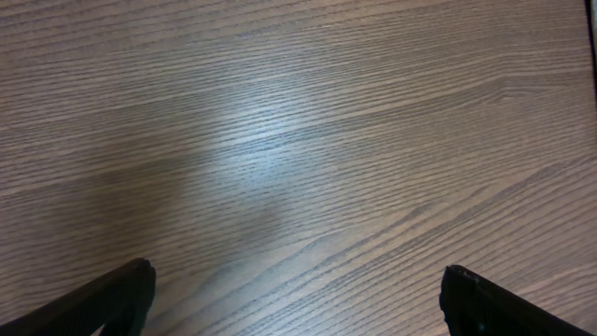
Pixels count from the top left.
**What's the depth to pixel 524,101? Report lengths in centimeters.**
31.2

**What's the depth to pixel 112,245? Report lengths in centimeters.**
21.6

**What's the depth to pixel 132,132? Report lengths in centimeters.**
21.7

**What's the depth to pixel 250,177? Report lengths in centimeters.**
24.0

